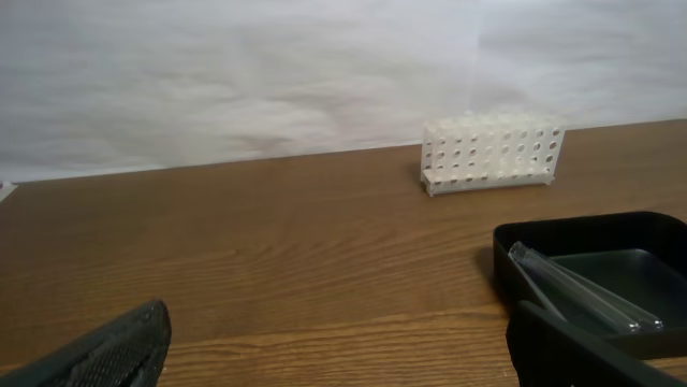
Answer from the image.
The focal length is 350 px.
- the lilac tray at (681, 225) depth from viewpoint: Not in this picture
- distance camera to the tray at (537, 232): 350 millimeters
- tubes in frame: True
- depth of the spot at (100, 91): 552 millimeters
